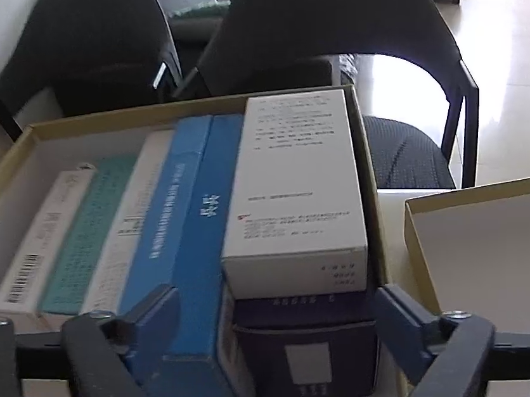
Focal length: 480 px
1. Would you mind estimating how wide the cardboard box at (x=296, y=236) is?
0.062 m
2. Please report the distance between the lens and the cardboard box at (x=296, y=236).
0.204 m
